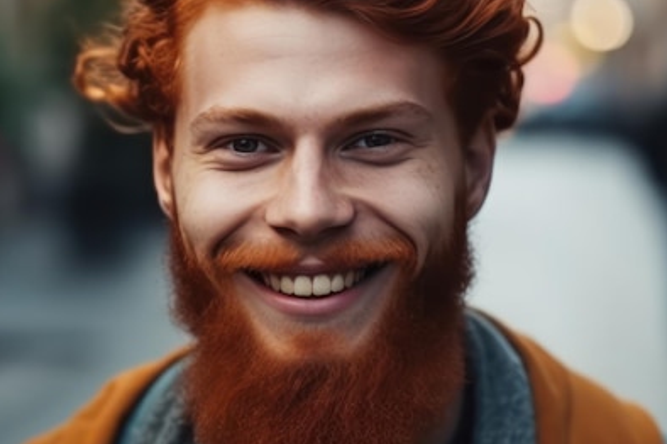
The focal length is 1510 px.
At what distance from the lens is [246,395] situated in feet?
6.44

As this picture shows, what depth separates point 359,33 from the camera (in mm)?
1844

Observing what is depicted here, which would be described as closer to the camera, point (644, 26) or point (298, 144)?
point (298, 144)

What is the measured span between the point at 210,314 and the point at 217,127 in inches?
10.5

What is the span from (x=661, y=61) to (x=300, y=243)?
60748 millimetres

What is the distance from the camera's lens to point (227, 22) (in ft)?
6.22

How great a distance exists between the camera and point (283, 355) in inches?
75.8

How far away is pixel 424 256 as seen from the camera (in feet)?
6.26

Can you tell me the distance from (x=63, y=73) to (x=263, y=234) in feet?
46.8

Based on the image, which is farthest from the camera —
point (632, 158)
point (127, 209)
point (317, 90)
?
point (632, 158)

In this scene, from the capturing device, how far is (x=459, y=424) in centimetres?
208

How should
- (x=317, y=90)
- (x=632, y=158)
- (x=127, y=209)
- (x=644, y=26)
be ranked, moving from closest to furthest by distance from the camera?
(x=317, y=90) < (x=127, y=209) < (x=632, y=158) < (x=644, y=26)

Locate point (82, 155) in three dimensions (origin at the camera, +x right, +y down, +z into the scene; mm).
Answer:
(-2545, -677, 15230)

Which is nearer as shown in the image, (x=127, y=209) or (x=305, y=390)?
(x=305, y=390)

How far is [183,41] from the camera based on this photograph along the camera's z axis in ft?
6.47

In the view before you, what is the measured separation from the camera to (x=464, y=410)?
2099mm

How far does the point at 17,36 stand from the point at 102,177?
4.24 meters

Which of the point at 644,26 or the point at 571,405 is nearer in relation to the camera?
the point at 571,405

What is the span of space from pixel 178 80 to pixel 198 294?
0.95ft

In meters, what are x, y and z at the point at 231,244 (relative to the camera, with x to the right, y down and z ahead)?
(-0.13, 0.03, 1.93)

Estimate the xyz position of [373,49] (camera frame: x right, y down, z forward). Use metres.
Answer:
(0.05, -0.21, 1.85)

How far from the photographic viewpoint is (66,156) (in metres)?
16.0

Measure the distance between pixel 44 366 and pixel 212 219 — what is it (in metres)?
7.28
